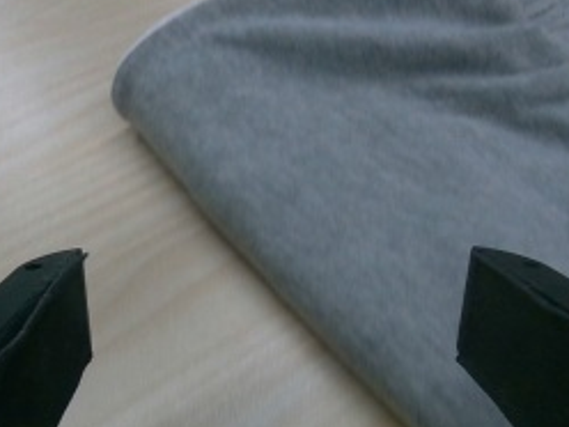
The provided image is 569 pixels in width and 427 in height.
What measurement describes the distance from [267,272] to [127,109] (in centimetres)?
8.0

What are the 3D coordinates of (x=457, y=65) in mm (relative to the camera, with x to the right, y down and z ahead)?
(66, -57, 201)

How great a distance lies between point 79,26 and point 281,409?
211 millimetres

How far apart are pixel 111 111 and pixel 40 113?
3.0cm

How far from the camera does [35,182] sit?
18.0cm

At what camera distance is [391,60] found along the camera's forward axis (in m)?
0.188

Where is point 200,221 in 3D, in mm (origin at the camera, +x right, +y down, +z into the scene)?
(-30, 3, 174)

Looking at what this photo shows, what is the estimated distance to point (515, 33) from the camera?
0.686 ft

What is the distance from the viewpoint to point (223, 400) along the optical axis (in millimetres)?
136

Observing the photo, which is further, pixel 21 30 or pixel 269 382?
pixel 21 30

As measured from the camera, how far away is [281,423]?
134 millimetres

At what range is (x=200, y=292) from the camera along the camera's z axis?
15.7 cm

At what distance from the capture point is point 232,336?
14.8 centimetres

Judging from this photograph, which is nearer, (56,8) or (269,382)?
(269,382)

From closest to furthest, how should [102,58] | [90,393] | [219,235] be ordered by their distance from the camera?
[90,393] → [219,235] → [102,58]

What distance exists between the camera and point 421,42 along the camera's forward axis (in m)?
0.195

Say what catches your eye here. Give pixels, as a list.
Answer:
- shorts (460,159)
